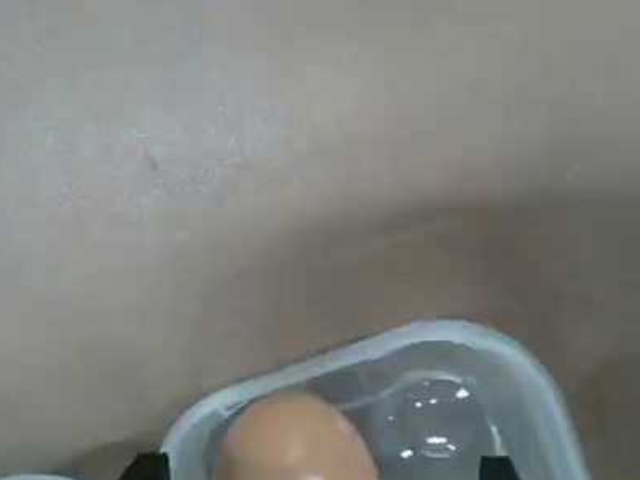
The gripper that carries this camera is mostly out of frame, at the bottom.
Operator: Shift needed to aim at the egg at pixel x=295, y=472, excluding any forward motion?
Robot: 0.007 m left / 0.005 m up
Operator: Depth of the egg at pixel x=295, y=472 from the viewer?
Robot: ~0.145 m
